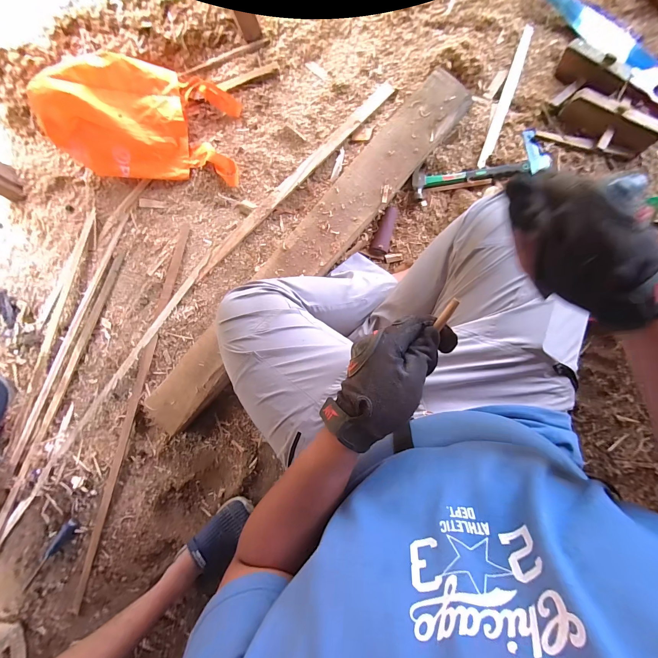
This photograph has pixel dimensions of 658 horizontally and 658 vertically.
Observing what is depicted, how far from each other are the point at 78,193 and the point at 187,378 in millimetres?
652

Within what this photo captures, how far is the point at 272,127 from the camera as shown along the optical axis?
0.824 m

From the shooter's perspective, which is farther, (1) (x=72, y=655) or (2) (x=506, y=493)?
(1) (x=72, y=655)

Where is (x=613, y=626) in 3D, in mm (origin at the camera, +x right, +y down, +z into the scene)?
(148, 155, 153)

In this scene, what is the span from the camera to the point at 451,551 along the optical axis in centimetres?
22.3

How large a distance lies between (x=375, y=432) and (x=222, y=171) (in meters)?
0.835

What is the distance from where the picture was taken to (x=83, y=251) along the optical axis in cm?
86.2

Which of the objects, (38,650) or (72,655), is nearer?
(72,655)

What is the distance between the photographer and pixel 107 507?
0.784m

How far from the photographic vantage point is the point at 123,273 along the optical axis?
0.843 m

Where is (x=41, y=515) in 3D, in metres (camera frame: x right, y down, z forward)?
(-0.785, 0.508, 0.803)

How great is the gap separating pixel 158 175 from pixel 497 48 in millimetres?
931

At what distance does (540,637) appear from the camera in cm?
16.4

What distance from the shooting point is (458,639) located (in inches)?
6.87

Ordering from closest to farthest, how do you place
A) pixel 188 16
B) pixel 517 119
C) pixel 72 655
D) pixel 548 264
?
pixel 548 264
pixel 72 655
pixel 517 119
pixel 188 16

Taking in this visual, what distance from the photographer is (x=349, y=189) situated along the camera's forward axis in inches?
27.55

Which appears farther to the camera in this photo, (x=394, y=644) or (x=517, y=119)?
(x=517, y=119)

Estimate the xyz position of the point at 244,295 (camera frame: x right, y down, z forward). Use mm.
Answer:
(-163, -64, 565)

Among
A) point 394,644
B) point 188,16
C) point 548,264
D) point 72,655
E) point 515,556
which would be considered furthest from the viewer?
point 188,16

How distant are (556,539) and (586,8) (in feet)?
3.572

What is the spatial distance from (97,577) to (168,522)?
0.813 feet

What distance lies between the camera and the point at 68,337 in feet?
2.750

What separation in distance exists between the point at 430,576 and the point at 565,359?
348 millimetres
